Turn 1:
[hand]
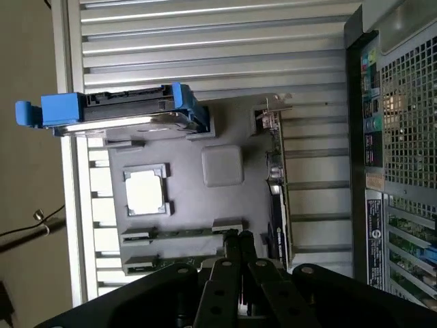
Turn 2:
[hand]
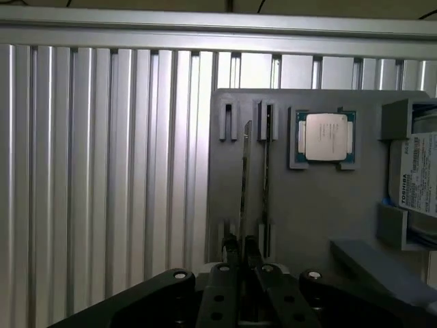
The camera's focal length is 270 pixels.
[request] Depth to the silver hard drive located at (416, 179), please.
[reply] 208 mm.
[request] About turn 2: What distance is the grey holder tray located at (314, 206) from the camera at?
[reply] 255 mm.
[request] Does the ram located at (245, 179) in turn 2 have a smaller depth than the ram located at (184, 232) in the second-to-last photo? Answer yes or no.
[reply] Yes.
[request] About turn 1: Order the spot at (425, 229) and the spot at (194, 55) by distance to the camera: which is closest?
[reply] The spot at (425, 229).
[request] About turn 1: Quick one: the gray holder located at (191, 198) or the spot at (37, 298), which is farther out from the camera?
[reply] The spot at (37, 298).
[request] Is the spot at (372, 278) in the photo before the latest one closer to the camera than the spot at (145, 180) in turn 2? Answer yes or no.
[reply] No.
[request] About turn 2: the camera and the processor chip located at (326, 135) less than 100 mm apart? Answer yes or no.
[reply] No.
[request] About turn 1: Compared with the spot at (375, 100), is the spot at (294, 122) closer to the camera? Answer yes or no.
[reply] No.
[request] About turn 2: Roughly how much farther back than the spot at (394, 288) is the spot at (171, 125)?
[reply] 103 mm.
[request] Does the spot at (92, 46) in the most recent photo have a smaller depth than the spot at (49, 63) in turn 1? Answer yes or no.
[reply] Yes.
